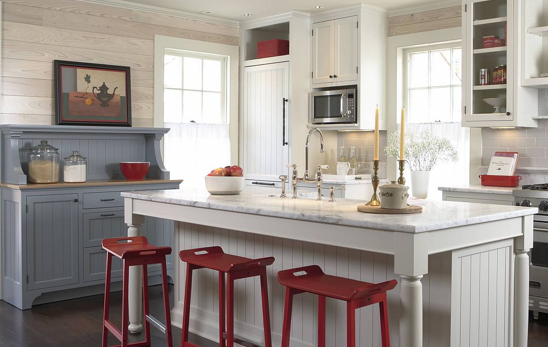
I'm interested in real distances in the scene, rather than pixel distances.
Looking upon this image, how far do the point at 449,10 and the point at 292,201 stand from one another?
2.99 m

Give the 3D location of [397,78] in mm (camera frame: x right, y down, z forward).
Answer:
(1191, -914, 5870)

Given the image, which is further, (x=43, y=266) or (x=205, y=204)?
(x=43, y=266)

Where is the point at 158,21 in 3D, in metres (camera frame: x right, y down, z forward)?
(-1.13, -1.48, 6.01)

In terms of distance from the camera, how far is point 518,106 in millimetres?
4687

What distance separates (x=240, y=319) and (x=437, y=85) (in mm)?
3031

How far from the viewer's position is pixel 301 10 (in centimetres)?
597

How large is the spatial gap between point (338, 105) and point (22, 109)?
111 inches

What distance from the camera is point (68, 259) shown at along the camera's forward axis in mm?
4984

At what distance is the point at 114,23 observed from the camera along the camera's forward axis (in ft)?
18.8

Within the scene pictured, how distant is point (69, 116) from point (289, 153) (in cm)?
206

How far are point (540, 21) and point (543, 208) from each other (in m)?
1.58

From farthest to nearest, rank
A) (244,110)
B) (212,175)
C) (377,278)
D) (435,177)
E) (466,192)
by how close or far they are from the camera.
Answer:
1. (244,110)
2. (435,177)
3. (466,192)
4. (212,175)
5. (377,278)

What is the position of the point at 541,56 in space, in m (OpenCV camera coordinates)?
(2.13, -0.93, 4.83)

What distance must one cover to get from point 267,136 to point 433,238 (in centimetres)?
402

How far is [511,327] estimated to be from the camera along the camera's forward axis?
10.0ft

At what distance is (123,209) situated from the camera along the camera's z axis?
540 centimetres

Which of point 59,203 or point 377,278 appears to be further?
point 59,203

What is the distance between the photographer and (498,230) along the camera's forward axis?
281cm

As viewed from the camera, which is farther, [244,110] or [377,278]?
[244,110]

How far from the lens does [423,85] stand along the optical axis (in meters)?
5.76

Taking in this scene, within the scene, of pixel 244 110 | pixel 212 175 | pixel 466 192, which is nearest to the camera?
pixel 212 175

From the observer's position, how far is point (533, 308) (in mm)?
4306
